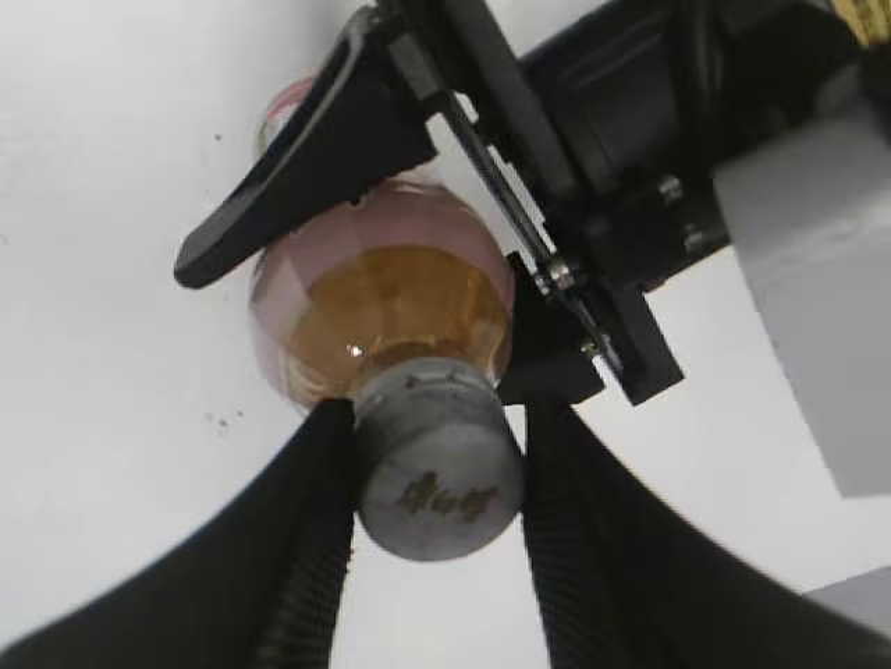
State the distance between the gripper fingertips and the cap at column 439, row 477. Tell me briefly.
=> The cap at column 439, row 477 sits 1.3 cm from the gripper's fingertips.
